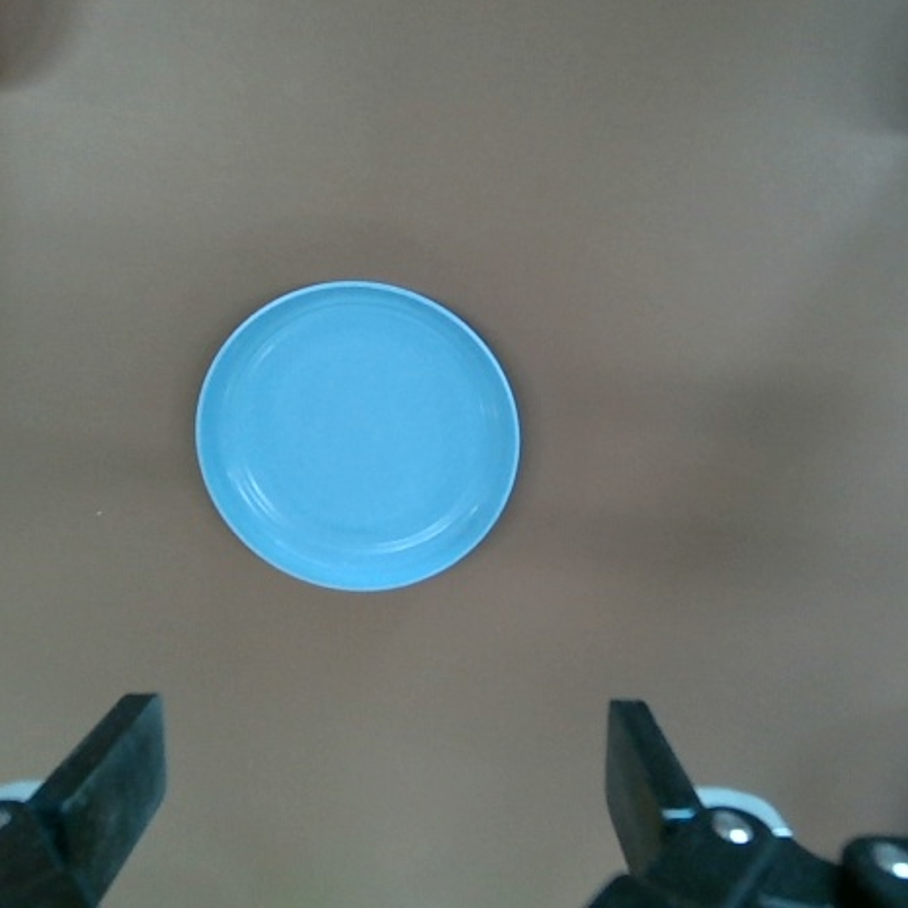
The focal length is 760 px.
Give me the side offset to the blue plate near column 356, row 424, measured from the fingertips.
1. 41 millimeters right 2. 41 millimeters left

2. 41 millimeters left

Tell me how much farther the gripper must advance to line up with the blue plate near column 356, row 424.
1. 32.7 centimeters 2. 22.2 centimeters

1. 32.7 centimeters

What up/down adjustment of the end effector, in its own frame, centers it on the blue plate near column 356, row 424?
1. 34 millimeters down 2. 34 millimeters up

2. 34 millimeters up

